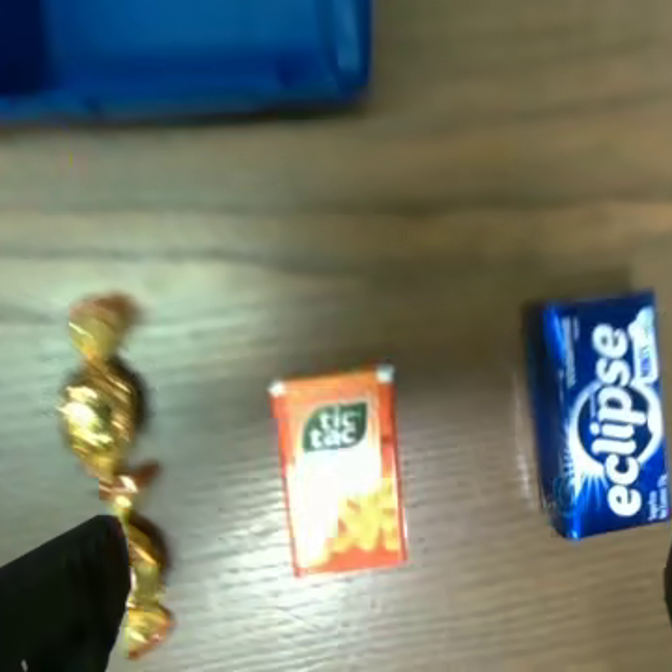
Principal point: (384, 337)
Q: Relative to the camera, where is the gold candy? Axes are x right, y forward, z up; units are centimetres.
A: (-8.3, 17.7, -1.7)
Q: What translation vector, in centimetres, points from the camera to the blue pack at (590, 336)? Axes: x right, y forward, z up.
A: (6.2, 18.1, 0.0)
